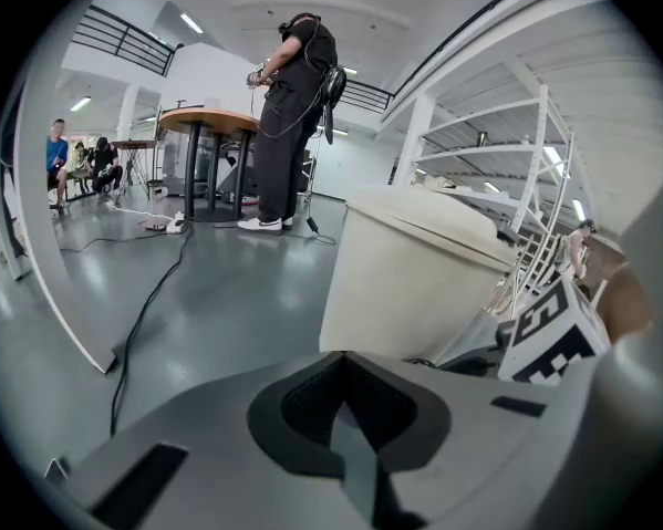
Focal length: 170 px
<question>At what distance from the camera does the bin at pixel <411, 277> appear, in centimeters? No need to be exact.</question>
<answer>17 cm.</answer>
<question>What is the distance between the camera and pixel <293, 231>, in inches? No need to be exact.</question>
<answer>52 in.</answer>
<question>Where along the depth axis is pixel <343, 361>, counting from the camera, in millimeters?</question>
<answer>99 mm.</answer>
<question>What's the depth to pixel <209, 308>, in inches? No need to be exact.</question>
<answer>18 in.</answer>
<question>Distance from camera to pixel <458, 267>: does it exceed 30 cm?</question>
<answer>No.</answer>
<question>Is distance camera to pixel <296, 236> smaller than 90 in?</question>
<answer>Yes.</answer>
